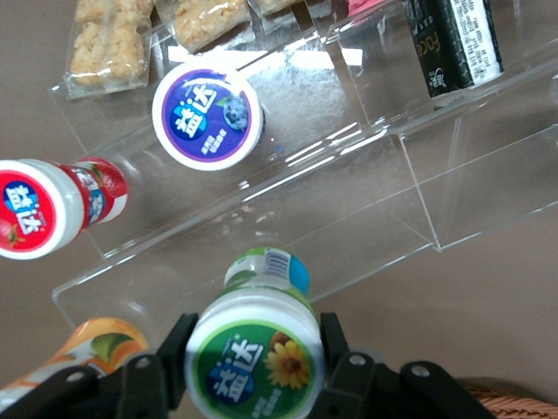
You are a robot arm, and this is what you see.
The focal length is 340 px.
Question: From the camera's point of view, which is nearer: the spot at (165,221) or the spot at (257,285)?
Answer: spot at (257,285)

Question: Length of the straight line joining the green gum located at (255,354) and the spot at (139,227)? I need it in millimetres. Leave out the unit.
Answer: 273

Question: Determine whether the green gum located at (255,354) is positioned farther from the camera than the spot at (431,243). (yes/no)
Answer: No

